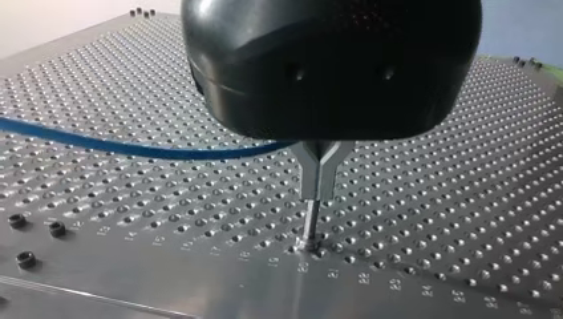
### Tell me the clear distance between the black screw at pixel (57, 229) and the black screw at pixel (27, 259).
2.1 centimetres

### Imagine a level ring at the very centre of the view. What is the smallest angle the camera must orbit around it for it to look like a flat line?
30 deg

